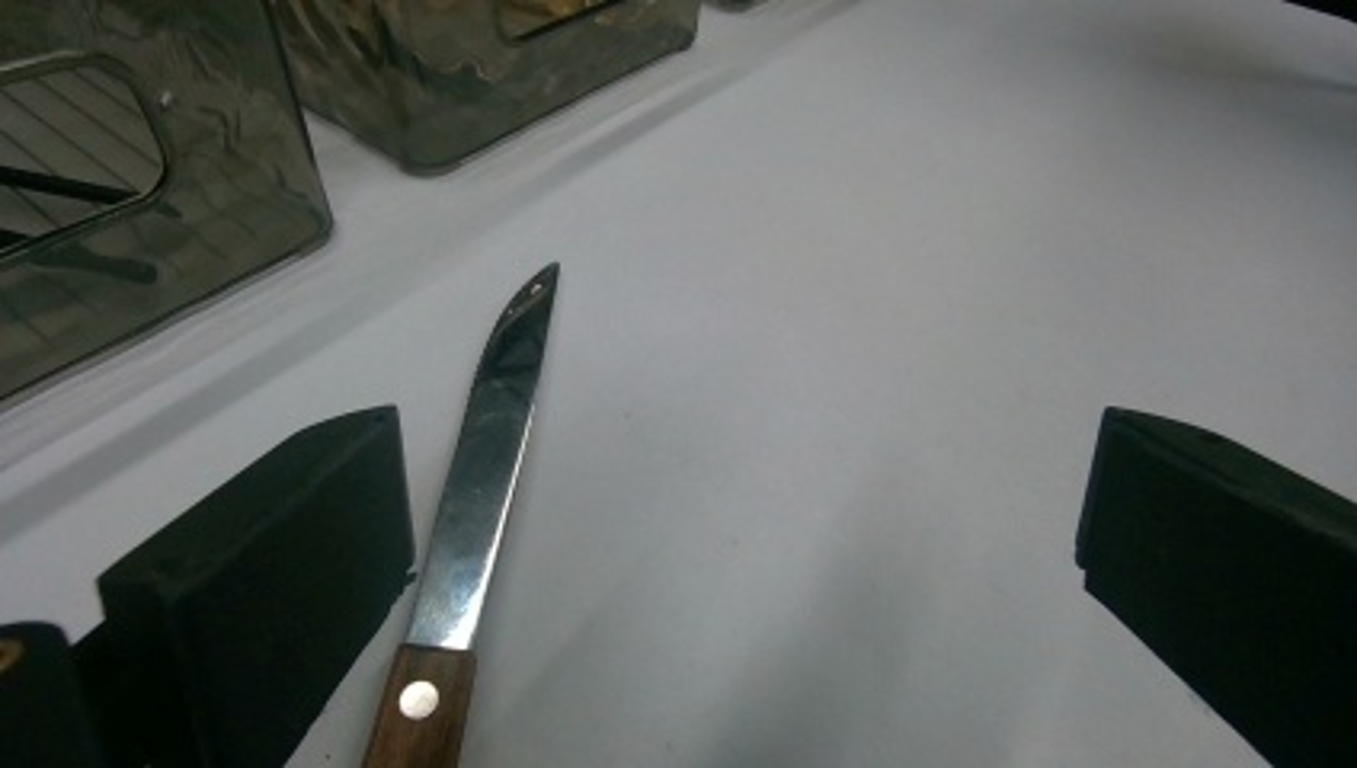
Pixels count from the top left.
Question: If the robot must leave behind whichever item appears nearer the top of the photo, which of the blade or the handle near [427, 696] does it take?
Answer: the handle

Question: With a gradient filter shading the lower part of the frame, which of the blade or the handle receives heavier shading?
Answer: the handle

